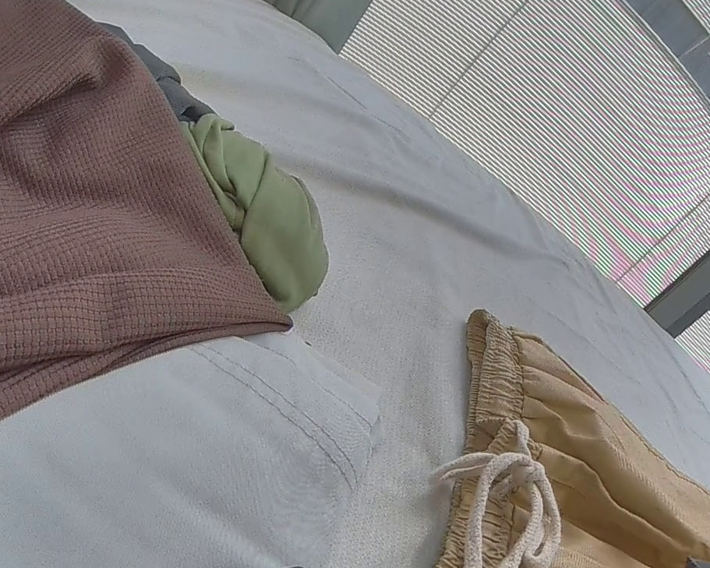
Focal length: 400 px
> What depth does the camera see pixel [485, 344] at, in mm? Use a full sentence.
The estimated depth of pixel [485, 344] from the camera is 279 mm.
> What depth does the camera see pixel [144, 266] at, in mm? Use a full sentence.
The estimated depth of pixel [144, 266] from the camera is 150 mm.
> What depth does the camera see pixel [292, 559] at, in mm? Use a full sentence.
The estimated depth of pixel [292, 559] from the camera is 114 mm.
